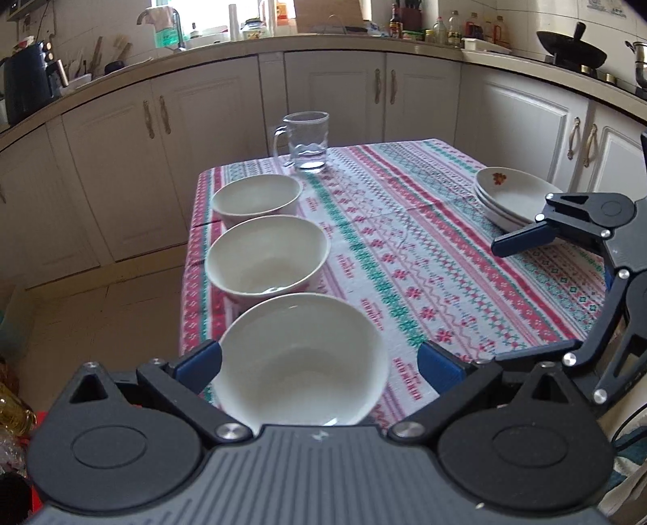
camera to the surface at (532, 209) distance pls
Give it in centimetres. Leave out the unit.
38.6
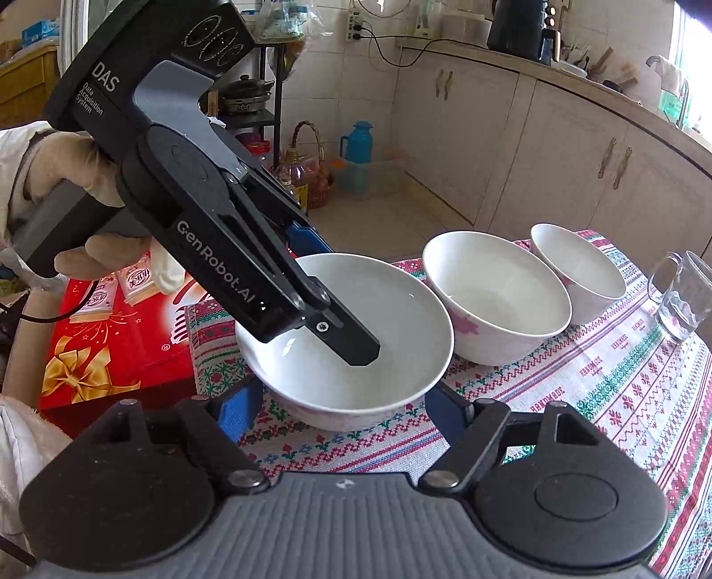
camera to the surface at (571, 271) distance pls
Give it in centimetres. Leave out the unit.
28.1
